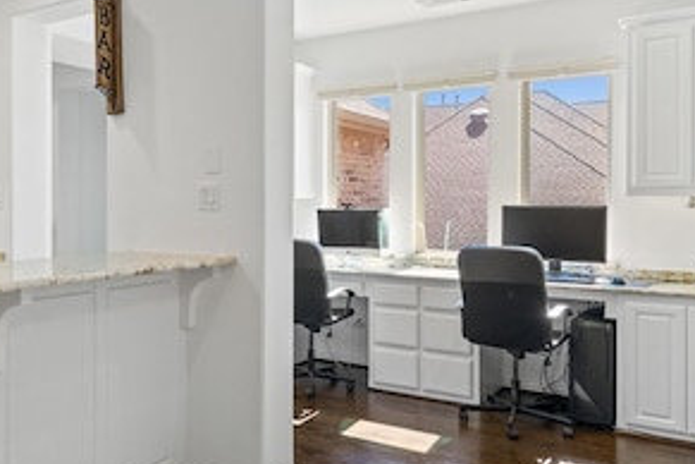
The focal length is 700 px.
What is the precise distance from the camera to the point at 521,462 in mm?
3660

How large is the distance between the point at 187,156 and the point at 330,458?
164cm

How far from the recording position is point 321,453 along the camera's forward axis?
11.7ft

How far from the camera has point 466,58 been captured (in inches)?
205

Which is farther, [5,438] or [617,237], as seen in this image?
[617,237]

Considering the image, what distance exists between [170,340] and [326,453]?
1099mm

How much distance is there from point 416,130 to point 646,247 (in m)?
1.66

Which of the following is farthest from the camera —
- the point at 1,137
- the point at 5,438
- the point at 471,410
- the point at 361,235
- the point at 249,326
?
the point at 361,235

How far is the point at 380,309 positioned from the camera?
4736 millimetres

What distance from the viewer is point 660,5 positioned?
4655 mm

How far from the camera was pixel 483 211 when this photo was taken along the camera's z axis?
5.27 m

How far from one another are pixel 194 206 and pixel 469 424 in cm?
213

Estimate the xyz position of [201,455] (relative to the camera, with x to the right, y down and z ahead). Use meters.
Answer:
(-0.65, 0.97, 3.02)

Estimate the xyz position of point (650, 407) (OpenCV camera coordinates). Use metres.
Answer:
(1.54, 0.92, 4.21)

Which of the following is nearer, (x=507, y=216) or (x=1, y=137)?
(x=1, y=137)

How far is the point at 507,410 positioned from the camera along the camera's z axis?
441 cm

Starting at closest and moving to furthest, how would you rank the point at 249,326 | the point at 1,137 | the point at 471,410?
the point at 249,326
the point at 1,137
the point at 471,410

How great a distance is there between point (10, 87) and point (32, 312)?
75.7 inches

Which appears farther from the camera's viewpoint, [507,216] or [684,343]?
[507,216]

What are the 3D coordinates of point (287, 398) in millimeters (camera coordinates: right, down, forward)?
(-284, 726, 3120)

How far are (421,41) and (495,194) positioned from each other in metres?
1.24

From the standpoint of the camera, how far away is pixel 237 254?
2925 millimetres

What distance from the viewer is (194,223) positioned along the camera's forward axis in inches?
119
